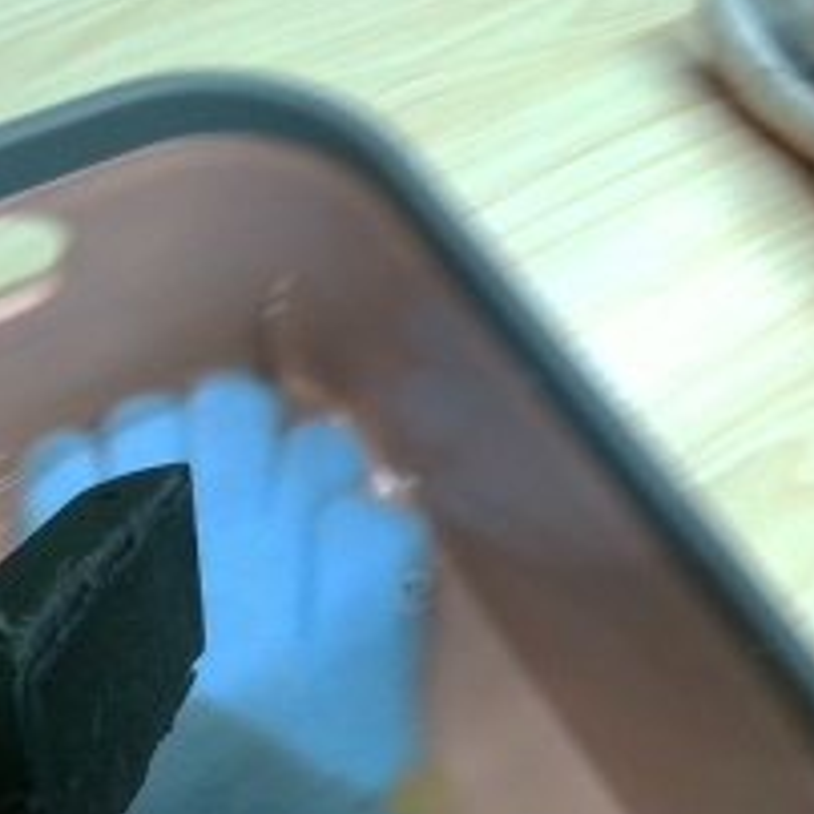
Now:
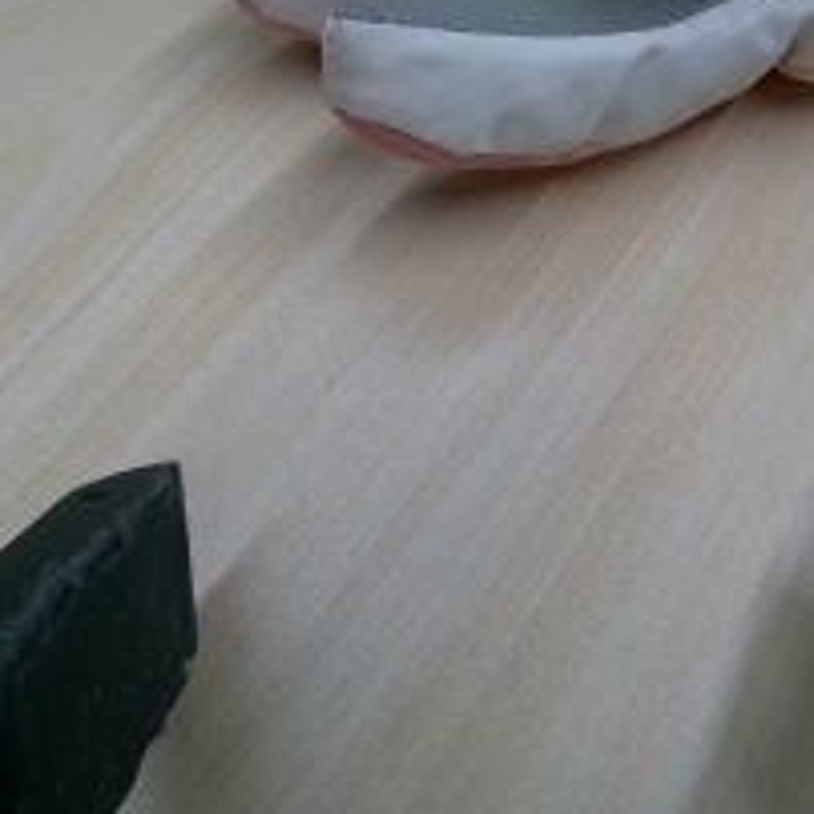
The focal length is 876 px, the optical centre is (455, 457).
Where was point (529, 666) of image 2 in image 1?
out of view
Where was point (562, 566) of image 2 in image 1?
out of view
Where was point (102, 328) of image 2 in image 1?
out of view
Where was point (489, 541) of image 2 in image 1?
out of view
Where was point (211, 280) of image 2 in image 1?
out of view
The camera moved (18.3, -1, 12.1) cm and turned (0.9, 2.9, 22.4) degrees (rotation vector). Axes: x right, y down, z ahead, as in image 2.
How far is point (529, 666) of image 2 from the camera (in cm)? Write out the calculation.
Match in image 1: out of view, so can't triangulate
Depth ≈ 10.2 cm
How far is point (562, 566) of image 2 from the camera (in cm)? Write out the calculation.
Match in image 1: out of view, so can't triangulate
Depth ≈ 10.8 cm
